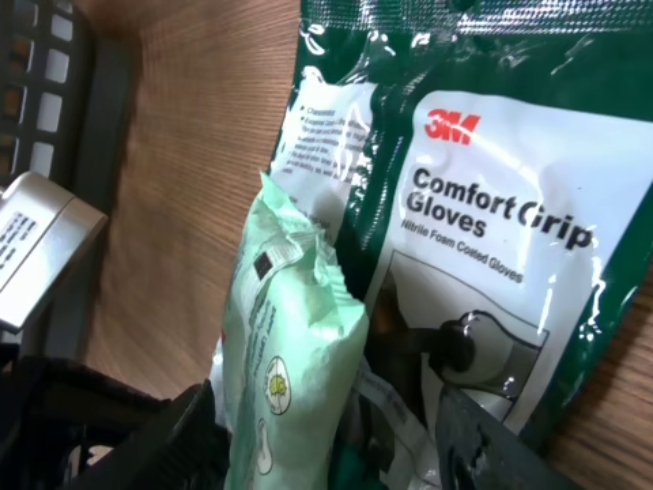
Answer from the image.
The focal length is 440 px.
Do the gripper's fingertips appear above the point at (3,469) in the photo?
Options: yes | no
yes
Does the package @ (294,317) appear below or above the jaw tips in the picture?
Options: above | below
above
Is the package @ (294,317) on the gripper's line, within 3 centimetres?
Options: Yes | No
Yes
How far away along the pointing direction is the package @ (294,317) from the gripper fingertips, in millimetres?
16 millimetres.
